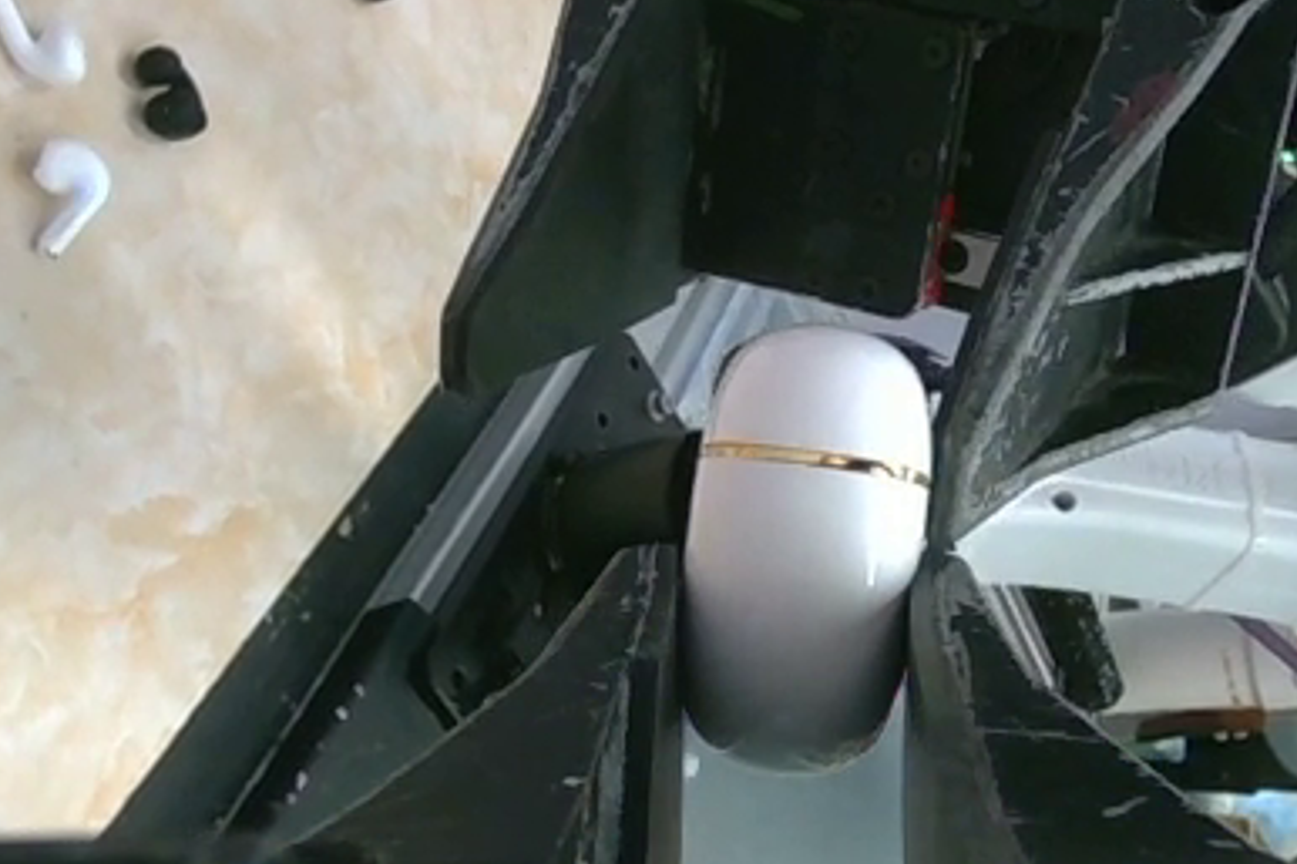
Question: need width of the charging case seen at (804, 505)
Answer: 21 millimetres.

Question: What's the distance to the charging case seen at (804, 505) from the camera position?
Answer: 130 millimetres.

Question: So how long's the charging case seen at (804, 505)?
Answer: 41 millimetres.

